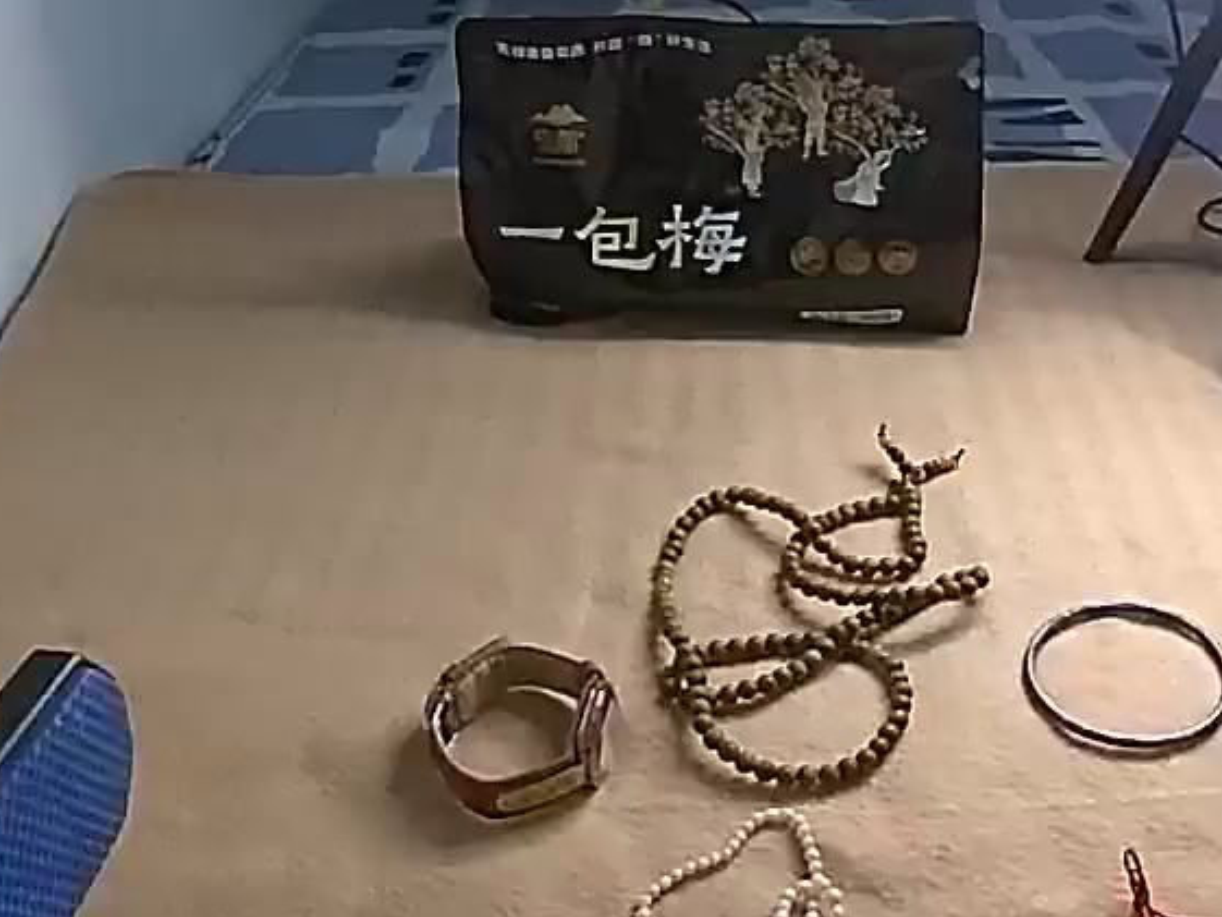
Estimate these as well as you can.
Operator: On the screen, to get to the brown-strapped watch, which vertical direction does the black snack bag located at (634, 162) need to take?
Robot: down
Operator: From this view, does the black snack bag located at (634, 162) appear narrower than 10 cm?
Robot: No.
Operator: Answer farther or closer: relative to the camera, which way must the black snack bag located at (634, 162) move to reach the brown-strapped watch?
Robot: closer
